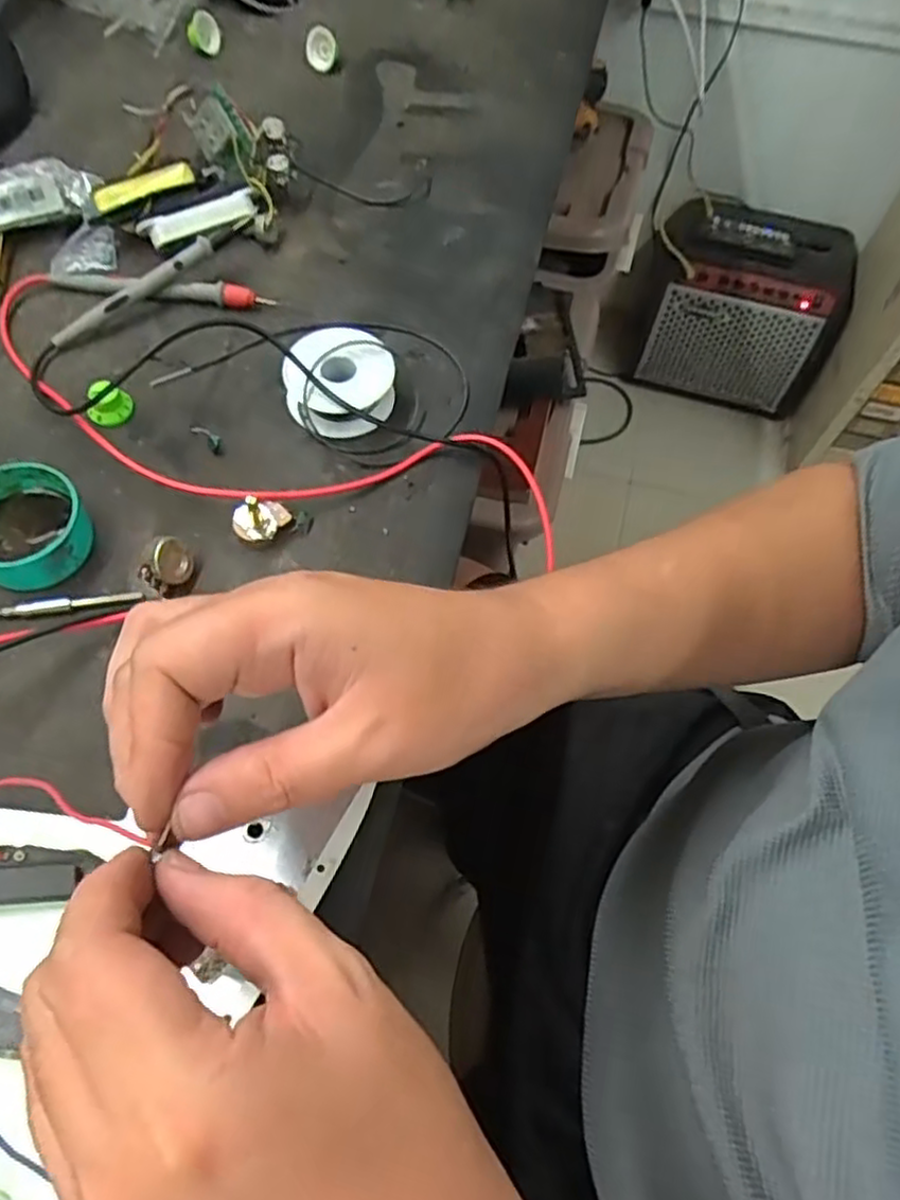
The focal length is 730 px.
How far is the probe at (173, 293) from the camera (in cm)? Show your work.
Edges: (47, 276), (275, 302)
Physical span ≈ 14.2 cm
Span in pixels = √((275 − 47)² + (302 − 276)²) = 229 px
Depth = focal length × physical span ÷ span in pixels = 730 × 14.2 ÷ 229 = 45.3 cm
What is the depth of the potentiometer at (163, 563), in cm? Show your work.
Edges: (167, 536), (167, 598)
Physical span ≈ 3.1 cm
Span in pixels = 598 − 536 = 62 px
Depth = focal length × physical span ÷ span in pixels = 730 × 3.1 ÷ 62 = 36.5 cm
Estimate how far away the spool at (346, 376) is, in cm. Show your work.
Edges: (281, 376), (396, 376)
Physical span ≈ 6.5 cm
Span in pixels = 396 − 281 = 115 px
Depth = focal length × physical span ÷ span in pixels = 730 × 6.5 ÷ 115 = 41.3 cm
